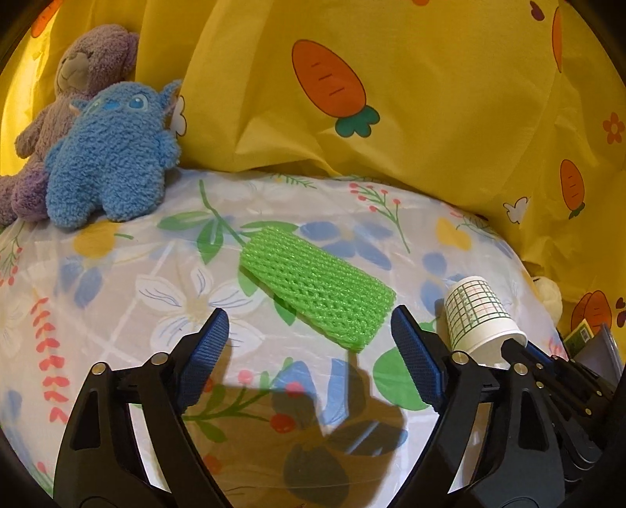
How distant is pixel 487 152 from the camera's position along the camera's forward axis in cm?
23.6

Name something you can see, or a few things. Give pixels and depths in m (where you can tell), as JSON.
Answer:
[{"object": "green foam net sleeve", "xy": [318, 293]}, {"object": "floral tablecloth", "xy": [117, 296], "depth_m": 0.143}, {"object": "purple plush bear", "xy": [78, 78]}, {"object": "blue plush toy", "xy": [109, 156]}, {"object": "yellow carrot-print cloth", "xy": [391, 97], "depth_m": 0.268}]

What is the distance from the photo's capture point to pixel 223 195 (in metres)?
0.258

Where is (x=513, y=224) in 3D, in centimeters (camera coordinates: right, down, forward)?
(35.3, -4.2, 30.0)

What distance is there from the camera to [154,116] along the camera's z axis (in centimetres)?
21.3

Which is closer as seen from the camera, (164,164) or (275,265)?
(275,265)

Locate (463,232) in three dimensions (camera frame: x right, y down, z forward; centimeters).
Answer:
(22.1, -2.4, 29.3)

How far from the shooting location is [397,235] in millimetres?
272

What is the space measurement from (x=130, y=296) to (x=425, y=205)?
0.372 m

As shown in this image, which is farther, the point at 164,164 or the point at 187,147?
the point at 187,147

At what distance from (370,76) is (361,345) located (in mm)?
323

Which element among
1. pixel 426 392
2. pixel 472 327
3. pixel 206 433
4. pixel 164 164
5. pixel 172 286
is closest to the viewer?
pixel 426 392

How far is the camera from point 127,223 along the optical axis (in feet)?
0.646

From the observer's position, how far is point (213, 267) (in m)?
0.190

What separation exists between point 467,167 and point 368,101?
0.170 metres

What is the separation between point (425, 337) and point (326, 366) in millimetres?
87

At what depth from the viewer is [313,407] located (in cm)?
12.5

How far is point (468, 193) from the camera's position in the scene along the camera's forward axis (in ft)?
0.985
